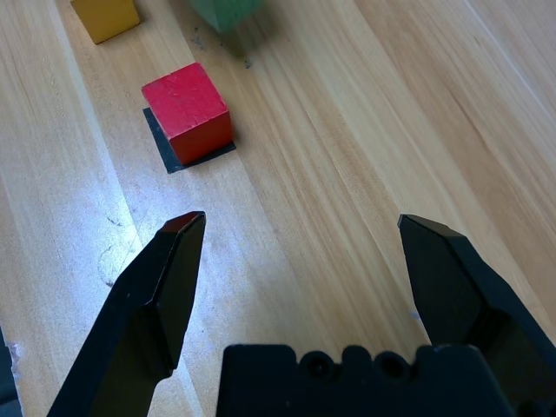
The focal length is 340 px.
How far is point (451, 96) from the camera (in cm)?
25.8
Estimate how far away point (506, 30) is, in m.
0.278
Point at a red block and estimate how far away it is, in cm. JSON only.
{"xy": [187, 111], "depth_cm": 20.1}
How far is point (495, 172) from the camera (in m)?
0.241
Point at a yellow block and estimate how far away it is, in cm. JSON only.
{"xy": [106, 17], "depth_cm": 24.4}
